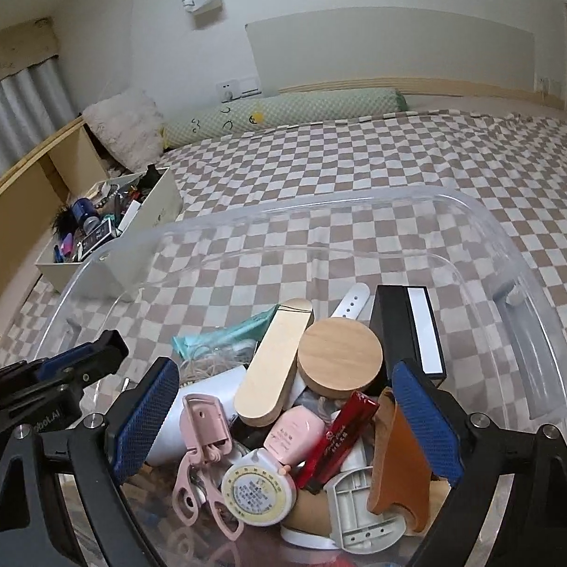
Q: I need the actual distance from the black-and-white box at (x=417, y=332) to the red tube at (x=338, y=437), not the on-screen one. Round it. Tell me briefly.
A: approx 10 cm
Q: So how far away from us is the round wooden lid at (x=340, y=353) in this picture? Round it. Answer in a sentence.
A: Its depth is about 21 cm.
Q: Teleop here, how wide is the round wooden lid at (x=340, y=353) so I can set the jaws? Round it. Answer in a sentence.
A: That'd be about 6 cm.
